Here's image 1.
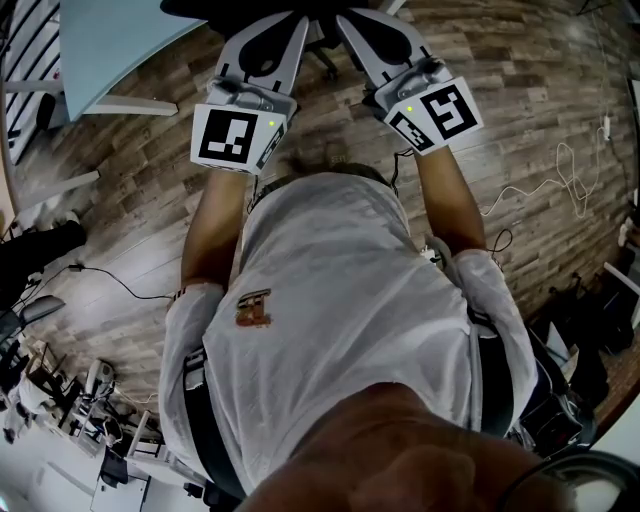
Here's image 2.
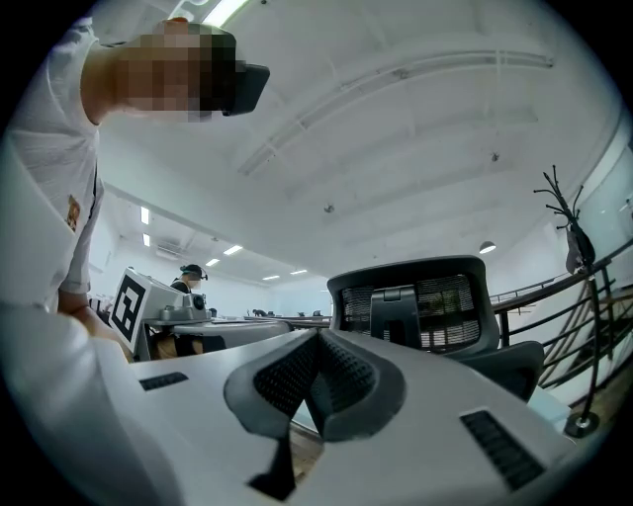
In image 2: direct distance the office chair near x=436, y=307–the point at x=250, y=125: 3.28 m
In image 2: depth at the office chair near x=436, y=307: 0.19 m
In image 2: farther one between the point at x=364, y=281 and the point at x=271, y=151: the point at x=271, y=151
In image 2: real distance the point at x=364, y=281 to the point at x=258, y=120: 3.10 m
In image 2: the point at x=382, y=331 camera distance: 0.18 m
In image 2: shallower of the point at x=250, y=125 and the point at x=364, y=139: the point at x=250, y=125
